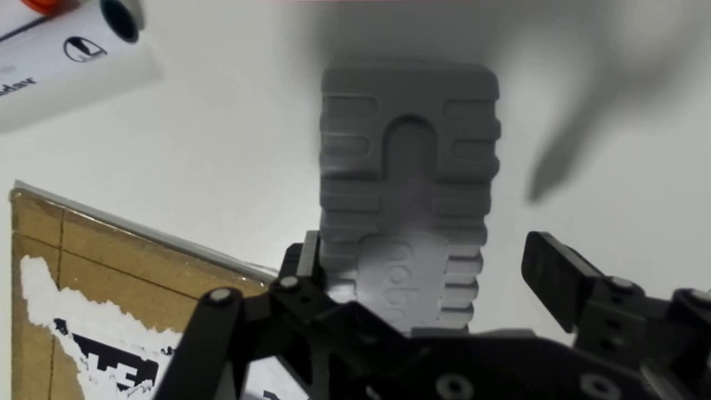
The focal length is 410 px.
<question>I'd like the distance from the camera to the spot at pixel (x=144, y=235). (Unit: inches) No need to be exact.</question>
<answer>8 inches</answer>
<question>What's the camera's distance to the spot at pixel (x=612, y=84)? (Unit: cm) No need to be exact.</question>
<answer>15 centimetres</answer>
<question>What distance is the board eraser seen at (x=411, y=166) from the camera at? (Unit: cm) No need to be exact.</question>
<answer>12 centimetres</answer>
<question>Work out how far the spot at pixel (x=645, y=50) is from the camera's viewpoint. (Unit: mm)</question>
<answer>146 millimetres</answer>
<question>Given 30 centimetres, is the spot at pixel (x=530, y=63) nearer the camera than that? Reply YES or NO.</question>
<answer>YES</answer>
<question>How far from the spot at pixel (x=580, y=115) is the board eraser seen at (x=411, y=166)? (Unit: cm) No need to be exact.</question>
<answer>8 centimetres</answer>
